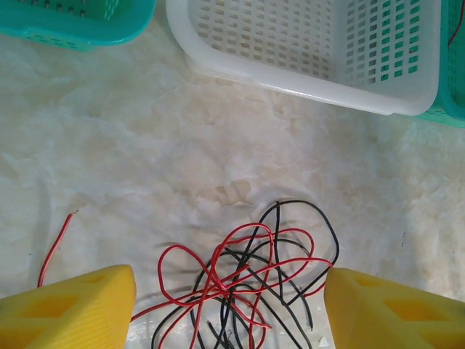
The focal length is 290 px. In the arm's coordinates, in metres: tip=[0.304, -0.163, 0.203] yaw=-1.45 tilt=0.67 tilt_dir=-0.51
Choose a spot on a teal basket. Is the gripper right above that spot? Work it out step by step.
Teal basket: at (76, 25)
Where the gripper would land: (142, 226)
Gap right in the picture: about -0.055 m
Gap up in the picture: about 0.121 m
Picture right, in the arm's axes = (cos(yaw), sin(yaw)) = (cos(-1.45), sin(-1.45)) = (0.121, -0.993)
Picture up, in the arm's axes = (-sin(yaw), cos(yaw)) = (0.993, 0.121)
Move = gap right * picture right + gap up * picture up = -0.055 * (0.121, -0.993) + 0.121 * (0.993, 0.121) = (0.113, 0.069) m
Goal = tip + move = (0.304, -0.163) + (0.113, 0.069) = (0.417, -0.094) m
Length of the move = sqrt(0.113^2 + 0.069^2) = 0.132 m
Lined up (within 0.02 m)? 0.132 >= 0.02, so no
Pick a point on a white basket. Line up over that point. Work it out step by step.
White basket: at (364, 54)
Where the gripper would land: (142, 226)
Gap right in the picture: about 0.235 m
Gap up in the picture: about 0.193 m
Picture right, in the arm's axes = (cos(yaw), sin(yaw)) = (cos(-1.45), sin(-1.45)) = (0.121, -0.993)
Picture up, in the arm's axes = (-sin(yaw), cos(yaw)) = (0.993, 0.121)
Move = gap right * picture right + gap up * picture up = 0.235 * (0.121, -0.993) + 0.193 * (0.993, 0.121) = (0.220, -0.210) m
Goal = tip + move = (0.304, -0.163) + (0.220, -0.210) = (0.524, -0.373) m
Length of the move = sqrt(0.220^2 + (-0.210)^2) = 0.304 m
Lined up already (within 0.02 m)? 0.304 >= 0.02, so no
